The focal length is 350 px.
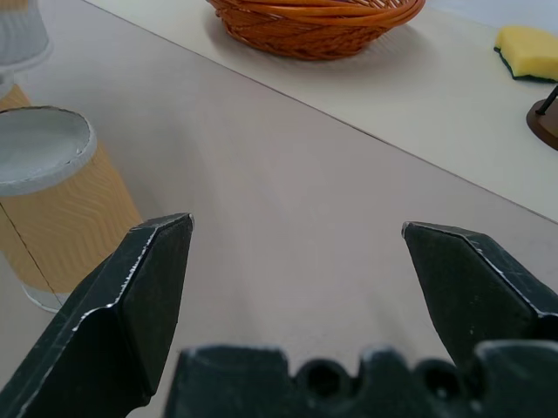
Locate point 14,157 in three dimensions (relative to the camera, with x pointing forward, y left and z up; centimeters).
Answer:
(14.0, 10.7, 2.1)

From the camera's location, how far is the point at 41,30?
0.160 meters

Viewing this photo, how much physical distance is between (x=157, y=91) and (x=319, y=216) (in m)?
0.208

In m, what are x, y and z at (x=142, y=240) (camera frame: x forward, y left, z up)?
(0.072, 0.028, -0.007)

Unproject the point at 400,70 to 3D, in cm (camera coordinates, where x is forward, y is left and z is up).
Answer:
(39.4, -14.4, 15.9)

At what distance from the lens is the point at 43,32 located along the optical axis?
0.162 m

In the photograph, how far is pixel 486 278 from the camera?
6.8 centimetres

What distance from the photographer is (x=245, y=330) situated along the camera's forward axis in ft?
0.567

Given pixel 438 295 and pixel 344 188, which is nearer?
pixel 438 295

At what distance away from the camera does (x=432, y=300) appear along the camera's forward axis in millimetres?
88

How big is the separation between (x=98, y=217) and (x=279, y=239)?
102 mm

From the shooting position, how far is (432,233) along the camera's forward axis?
8.9cm

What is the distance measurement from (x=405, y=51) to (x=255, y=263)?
0.369m

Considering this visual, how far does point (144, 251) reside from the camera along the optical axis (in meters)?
0.069

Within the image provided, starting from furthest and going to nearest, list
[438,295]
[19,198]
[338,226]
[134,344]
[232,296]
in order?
[338,226], [232,296], [19,198], [438,295], [134,344]

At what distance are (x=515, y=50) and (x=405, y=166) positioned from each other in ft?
0.859

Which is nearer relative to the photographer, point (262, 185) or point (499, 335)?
point (499, 335)

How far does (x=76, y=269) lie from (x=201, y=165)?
119 millimetres

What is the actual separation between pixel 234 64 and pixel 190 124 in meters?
0.119

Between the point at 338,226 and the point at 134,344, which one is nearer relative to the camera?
the point at 134,344

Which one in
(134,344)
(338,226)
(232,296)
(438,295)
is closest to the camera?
(134,344)

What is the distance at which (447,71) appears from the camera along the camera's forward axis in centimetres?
40.4

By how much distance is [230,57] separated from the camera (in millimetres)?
384
